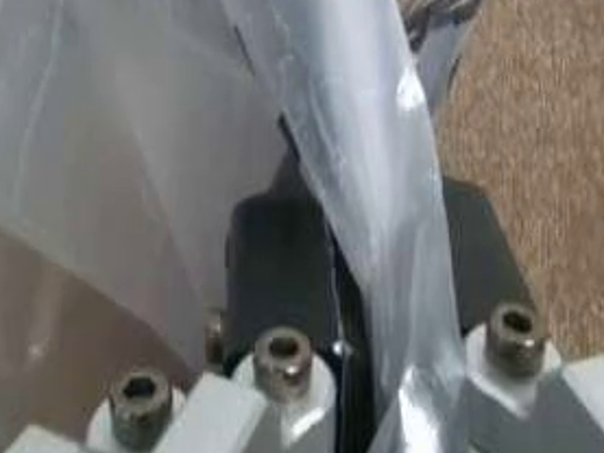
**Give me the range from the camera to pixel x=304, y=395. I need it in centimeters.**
I'd estimate 8.9 centimeters.

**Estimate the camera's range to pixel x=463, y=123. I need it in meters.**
0.465 meters from the camera.

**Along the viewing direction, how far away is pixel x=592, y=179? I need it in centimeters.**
About 41.5 centimeters from the camera.

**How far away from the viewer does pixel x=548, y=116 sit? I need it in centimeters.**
44.0 centimeters or so.

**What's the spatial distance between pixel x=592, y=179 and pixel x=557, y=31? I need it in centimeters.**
Just about 8.4 centimeters.

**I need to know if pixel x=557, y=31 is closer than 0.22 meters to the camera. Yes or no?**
no

